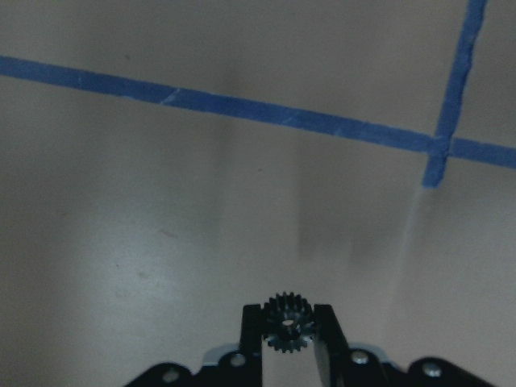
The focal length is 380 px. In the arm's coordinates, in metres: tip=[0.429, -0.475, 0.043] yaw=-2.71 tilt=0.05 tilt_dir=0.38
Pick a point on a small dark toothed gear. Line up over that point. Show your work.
Small dark toothed gear: at (289, 318)
Spot straight below the gripper: (287, 328)
Gap right in the image: about 0.002 m
Gap up in the image: about 0.008 m
Image right, in the arm's axes = (cos(yaw), sin(yaw)) = (cos(-2.71), sin(-2.71)) = (-0.908, -0.418)
Image up, in the arm's axes = (-sin(yaw), cos(yaw)) = (0.418, -0.908)
Move = gap right * image right + gap up * image up = 0.002 * (-0.908, -0.418) + 0.008 * (0.418, -0.908) = (0.002, -0.008) m
Target = tip + move = (0.429, -0.475) + (0.002, -0.008) = (0.431, -0.483) m
Distance to move = sqrt(0.002^2 + (-0.008)^2) = 0.008 m
Already lined up (within 0.02 m)? 0.008 < 0.02, so yes
